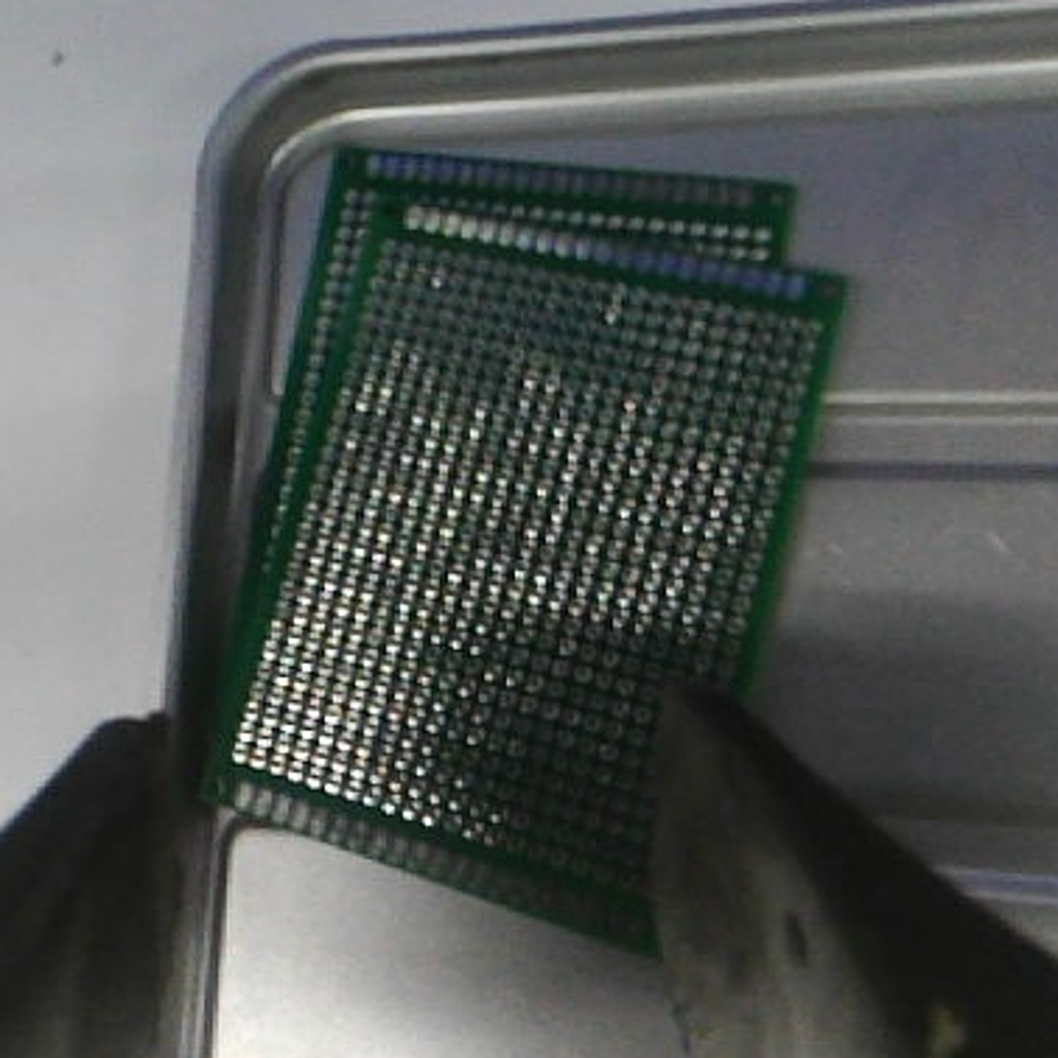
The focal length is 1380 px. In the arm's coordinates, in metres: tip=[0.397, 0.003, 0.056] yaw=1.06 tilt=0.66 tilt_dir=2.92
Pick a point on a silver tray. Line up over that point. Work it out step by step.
Silver tray: pixel (1031, 656)
Spot straight below the gripper: (510, 808)
Error right in the image ≈ 0.058 m
Error up in the image ≈ 0.015 m
Image right, in the arm's axes = (cos(yaw), sin(yaw)) = (cos(1.06), sin(1.06)) = (0.489, 0.872)
Image up, in the arm's axes = (-sin(yaw), cos(yaw)) = (-0.872, 0.489)
Move = error right * image right + error up * image up = 0.058 * (0.489, 0.872) + 0.015 * (-0.872, 0.489) = (0.015, 0.058) m
Target = tip + move = (0.397, 0.003) + (0.015, 0.058) = (0.412, 0.061) m
Length of the move = sqrt(0.015^2 + 0.058^2) = 0.060 m
Lined up to begin with (within 0.02 m)? 0.060 >= 0.02, so no
